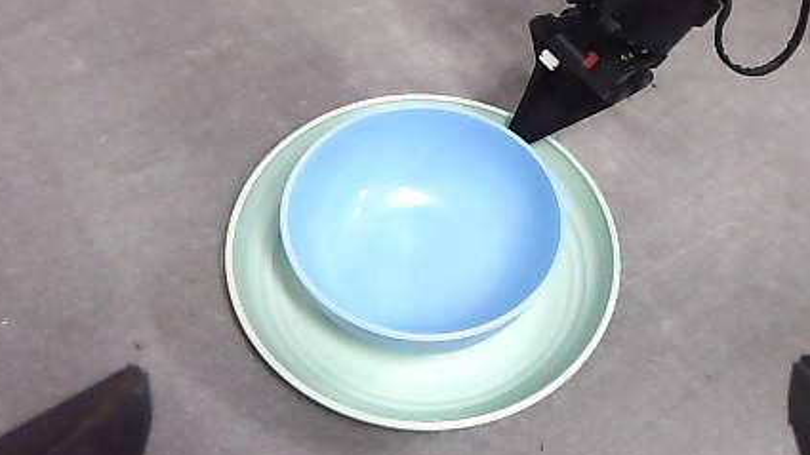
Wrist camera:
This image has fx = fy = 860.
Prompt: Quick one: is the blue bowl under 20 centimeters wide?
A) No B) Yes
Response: B

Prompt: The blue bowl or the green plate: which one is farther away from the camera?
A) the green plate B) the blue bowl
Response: B

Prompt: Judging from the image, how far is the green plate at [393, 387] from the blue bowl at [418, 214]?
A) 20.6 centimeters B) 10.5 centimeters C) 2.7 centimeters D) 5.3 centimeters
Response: B

